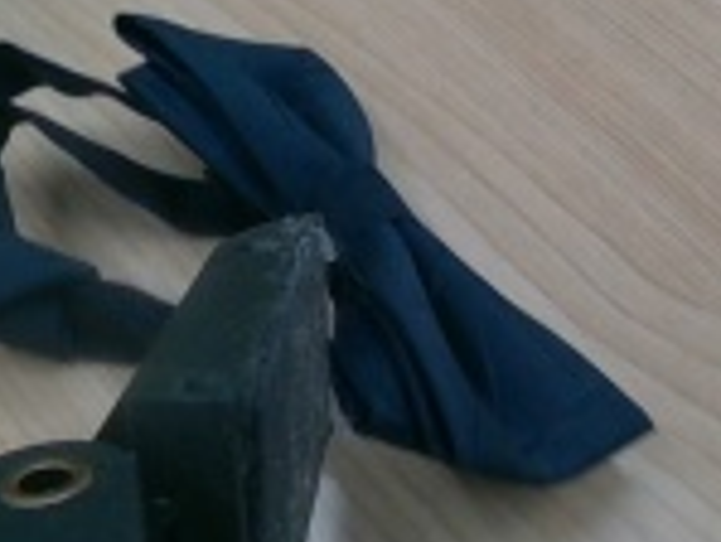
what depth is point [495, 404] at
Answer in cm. about 16.3 cm
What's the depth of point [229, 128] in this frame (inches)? about 7.8 in
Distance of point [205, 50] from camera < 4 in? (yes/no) no
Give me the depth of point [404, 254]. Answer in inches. about 6.7 in
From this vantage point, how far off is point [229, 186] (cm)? about 20.2 cm
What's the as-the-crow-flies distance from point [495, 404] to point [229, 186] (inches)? about 2.8 in
